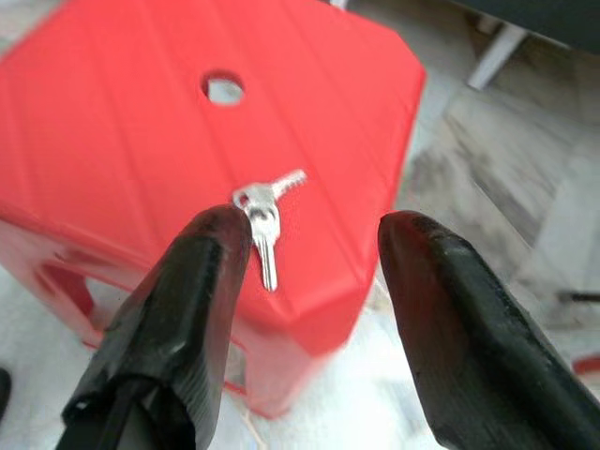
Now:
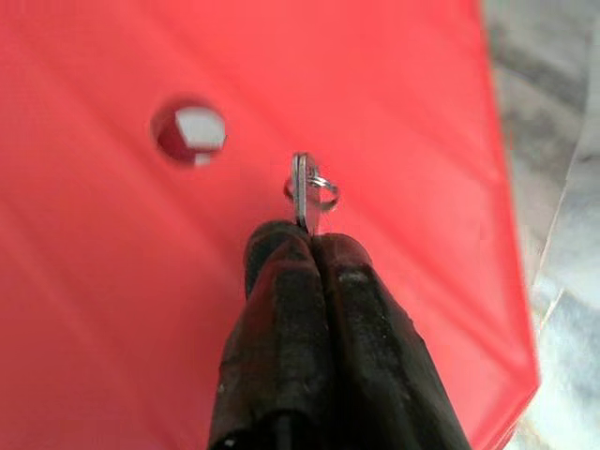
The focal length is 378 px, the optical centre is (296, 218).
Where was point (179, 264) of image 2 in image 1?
[186, 154]
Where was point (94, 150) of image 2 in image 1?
[163, 87]
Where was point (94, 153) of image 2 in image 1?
[162, 88]
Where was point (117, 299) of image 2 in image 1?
[146, 156]
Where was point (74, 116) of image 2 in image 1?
[159, 68]
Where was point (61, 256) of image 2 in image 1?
[124, 127]
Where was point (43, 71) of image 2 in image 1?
[152, 42]
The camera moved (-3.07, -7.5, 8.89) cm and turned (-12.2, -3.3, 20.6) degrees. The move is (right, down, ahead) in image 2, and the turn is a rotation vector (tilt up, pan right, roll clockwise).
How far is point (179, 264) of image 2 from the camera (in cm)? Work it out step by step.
Match in image 1: (186, 154)
Lens distortion: small
With the camera's turn undone = (186, 154) rotated by (12.2, 3.3, -20.6) degrees = (174, 112)
Parallax in y = 112 − 264 = -152 px
Pixels from centre = 112 − 218 = -106 px
Depth = (focal length × move down − pixels from centre × move ahead) ÷ parallax = (378 × (-7.5) − (-106) × 8.89) ÷ (-152) = (-2835 − (-942.34)) ÷ (-152) = -1892.66 ÷ (-152) = 12.5 cm
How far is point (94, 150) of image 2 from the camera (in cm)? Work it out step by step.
Match in image 1: (163, 87)
Lens distortion: small
With the camera's turn undone = (163, 87) rotated by (12.2, 3.3, -20.6) degrees = (122, 52)
Parallax in y = 52 − 150 = -98 px
Pixels from centre = 52 − 218 = -166 px
Depth = (focal length × move down − pixels from centre × move ahead) ÷ parallax = (378 × (-7.5) − (-166) × 8.89) ÷ (-98) = (-2835 − (-1475.74)) ÷ (-98) = -1359.26 ÷ (-98) = 13.9 cm
